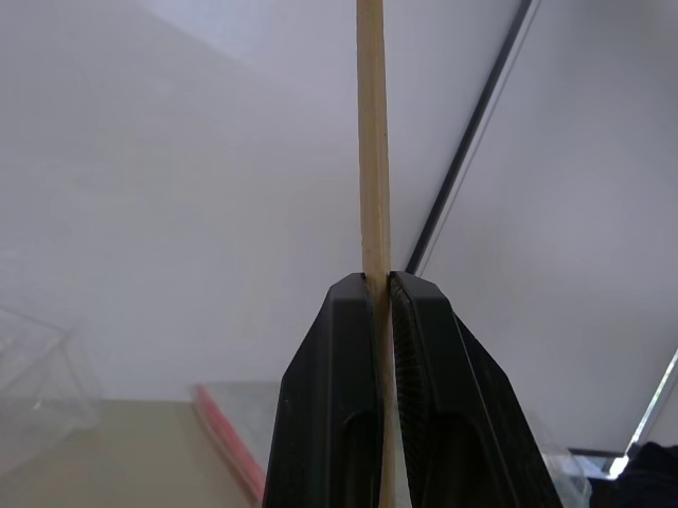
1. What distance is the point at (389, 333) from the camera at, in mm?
Its depth is about 95 millimeters.
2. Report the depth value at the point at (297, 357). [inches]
3 inches.
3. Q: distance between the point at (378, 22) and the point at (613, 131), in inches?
36 inches
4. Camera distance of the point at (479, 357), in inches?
It's about 3 inches away.
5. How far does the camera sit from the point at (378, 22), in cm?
Somewhere near 10 centimeters.
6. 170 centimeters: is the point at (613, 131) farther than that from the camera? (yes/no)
no
